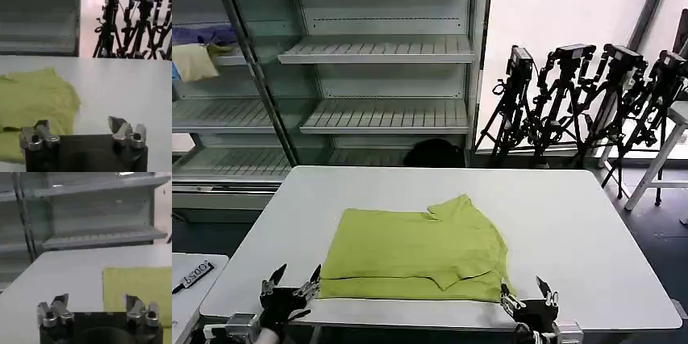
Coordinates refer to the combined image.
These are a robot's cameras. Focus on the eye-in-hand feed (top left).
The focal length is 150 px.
[request] What's the camera's distance to the point at (8, 99) in inches? A rough figure will do.
[reply] 14
[request] Which object, the point at (9, 63) or the point at (3, 105), has more distance to the camera?
[reply] point at (9, 63)
[request] Which of the point at (69, 101) and the point at (85, 27) is at the front, depth-wise?
[reply] point at (69, 101)
[request] I'd like to know which is nearer the camera: the point at (169, 134) or the point at (149, 85).
[reply] point at (169, 134)
[request] How far apart, point to point, are the point at (149, 85) and the point at (85, 27) in inches? A rough figure will do.
[reply] 41
